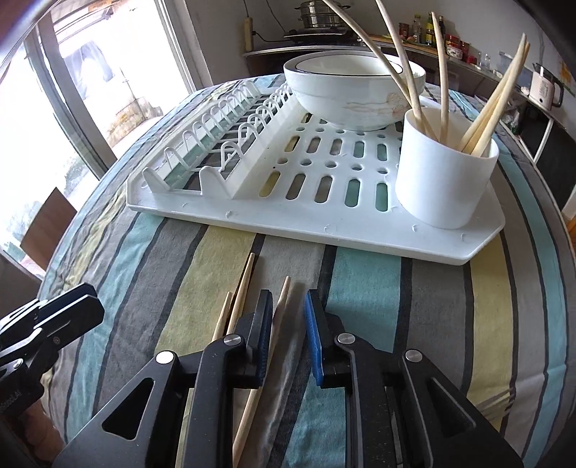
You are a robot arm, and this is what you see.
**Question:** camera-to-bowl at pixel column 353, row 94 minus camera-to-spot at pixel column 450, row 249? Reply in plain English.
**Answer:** Roughly 1.6 in farther from the camera.

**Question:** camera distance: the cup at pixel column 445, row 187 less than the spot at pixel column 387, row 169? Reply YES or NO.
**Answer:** YES.

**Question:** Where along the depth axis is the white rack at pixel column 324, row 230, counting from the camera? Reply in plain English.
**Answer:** About 5.4 in from the camera.

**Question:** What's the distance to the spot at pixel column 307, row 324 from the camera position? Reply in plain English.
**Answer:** I'd say 4.2 in.

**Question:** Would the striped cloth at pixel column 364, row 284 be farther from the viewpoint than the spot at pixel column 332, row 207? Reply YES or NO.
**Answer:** NO.

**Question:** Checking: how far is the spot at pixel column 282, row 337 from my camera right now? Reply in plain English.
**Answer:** 4.6 in from the camera.

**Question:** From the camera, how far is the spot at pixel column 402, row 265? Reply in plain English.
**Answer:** About 5.0 in from the camera.

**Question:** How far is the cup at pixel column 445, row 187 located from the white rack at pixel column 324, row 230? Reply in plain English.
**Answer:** About 3.1 in.

